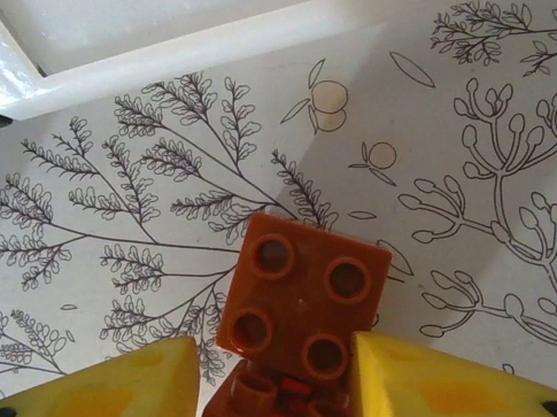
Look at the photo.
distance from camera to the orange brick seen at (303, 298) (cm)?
approx. 10.1 centimeters

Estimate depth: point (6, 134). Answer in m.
approx. 0.130 meters

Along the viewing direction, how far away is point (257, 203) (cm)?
approx. 11.8 centimeters

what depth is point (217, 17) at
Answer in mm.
approx. 84 millimeters

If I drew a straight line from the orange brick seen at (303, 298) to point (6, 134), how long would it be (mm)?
approx. 101 millimeters

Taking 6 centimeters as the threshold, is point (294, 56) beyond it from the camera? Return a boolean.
true

